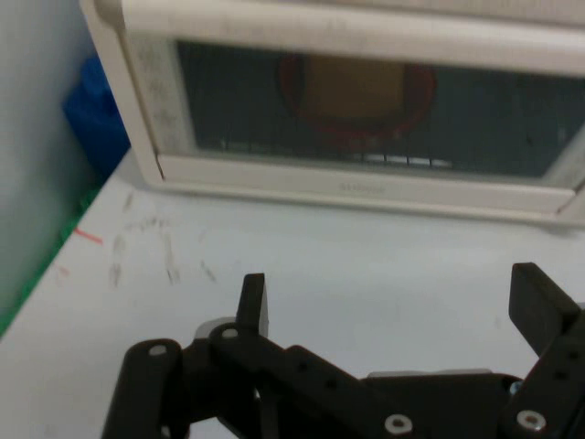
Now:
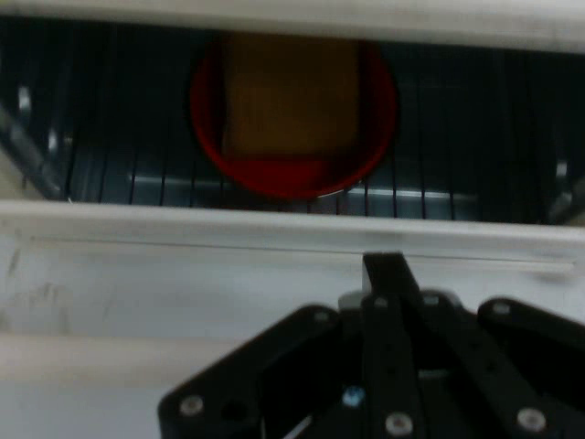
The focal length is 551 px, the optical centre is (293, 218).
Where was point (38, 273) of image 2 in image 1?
[147, 209]
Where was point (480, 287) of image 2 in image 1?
[499, 236]
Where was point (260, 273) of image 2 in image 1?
[320, 217]
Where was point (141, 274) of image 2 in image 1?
[227, 214]
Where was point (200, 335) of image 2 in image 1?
[274, 259]
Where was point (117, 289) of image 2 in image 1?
[209, 223]
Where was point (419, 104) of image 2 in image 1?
[451, 92]
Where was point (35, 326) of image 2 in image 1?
[145, 246]
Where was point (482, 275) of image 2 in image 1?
[501, 227]
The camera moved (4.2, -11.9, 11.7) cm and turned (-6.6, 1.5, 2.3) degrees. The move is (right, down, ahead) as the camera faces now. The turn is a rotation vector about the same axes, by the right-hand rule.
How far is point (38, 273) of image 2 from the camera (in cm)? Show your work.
Match in image 1: (147, 209)
Lens distortion: small
Without the rotation = (147, 209) rotated by (6.6, -1.5, -2.3) degrees = (129, 151)
Shift in y = 151 - 273 = -122 px
Pixels from centre = 151 - 218 = -67 px
Depth = (focal length · move down - pixels from centre · move ahead) / shift = (551 · (-11.9) - (-67) · 11.7) / (-122) = (-6556.9 - (-783.9)) / (-122) = -5773 / (-122) = 47.3 cm
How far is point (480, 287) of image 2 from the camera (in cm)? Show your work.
Match in image 1: (499, 236)
Lens distortion: small
Without the rotation = (499, 236) rotated by (6.6, -1.5, -2.3) degrees = (483, 165)
Shift in y = 165 - 287 = -122 px
Pixels from centre = 165 - 218 = -53 px
Depth = (focal length · move down - pixels from centre · move ahead) / shift = (551 · (-11.9) - (-53) · 11.7) / (-122) = (-6556.9 - (-620.1)) / (-122) = -5936.8 / (-122) = 48.7 cm
